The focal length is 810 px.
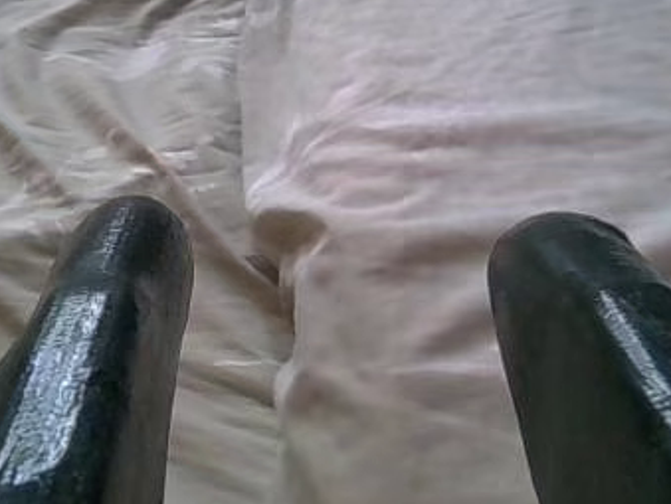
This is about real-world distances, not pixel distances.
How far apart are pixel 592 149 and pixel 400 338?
0.16m

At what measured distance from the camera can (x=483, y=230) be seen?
0.38 metres

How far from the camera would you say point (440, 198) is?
39.7cm

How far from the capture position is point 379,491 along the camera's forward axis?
0.32 m

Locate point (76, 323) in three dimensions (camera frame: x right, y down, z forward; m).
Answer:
(-0.023, 0.006, 0.068)

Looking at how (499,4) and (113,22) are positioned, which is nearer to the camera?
(499,4)

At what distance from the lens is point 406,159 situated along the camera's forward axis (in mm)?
422

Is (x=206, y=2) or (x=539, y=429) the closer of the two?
(x=539, y=429)

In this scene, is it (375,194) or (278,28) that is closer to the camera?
(375,194)

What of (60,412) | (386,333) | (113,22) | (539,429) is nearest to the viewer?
(60,412)

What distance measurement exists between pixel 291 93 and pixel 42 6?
329 millimetres

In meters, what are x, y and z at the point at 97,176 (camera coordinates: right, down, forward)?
(-0.164, -0.052, 0.537)

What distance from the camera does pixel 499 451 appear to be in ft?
1.02

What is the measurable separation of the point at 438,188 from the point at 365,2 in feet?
0.66

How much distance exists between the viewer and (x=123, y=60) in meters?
0.65

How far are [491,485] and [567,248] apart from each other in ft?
0.77

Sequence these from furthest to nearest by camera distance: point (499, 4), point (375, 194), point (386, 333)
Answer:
point (499, 4) > point (375, 194) > point (386, 333)

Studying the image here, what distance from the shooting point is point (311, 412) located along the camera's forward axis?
1.161 ft

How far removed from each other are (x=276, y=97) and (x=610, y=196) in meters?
0.23

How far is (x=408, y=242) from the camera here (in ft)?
1.23

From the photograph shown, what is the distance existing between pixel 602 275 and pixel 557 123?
1.207 ft

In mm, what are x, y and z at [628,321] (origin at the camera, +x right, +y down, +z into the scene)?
(27, 6, 75)

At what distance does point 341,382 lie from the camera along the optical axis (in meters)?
0.34
